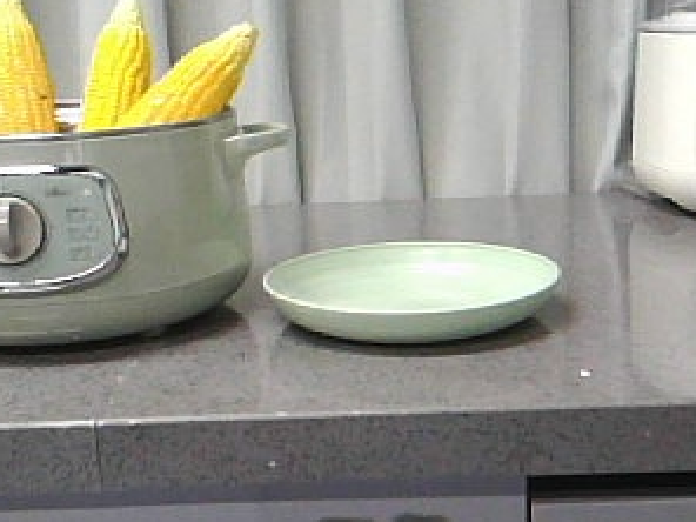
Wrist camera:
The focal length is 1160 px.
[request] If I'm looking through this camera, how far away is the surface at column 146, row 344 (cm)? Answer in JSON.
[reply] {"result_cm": 73.5}
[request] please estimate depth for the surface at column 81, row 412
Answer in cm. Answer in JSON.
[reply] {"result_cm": 62.8}
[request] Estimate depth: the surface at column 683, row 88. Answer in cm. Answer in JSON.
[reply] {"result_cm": 102.7}
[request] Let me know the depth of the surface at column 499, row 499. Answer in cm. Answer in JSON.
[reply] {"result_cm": 62.8}
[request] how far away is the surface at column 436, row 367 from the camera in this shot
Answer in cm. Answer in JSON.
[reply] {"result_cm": 66.8}
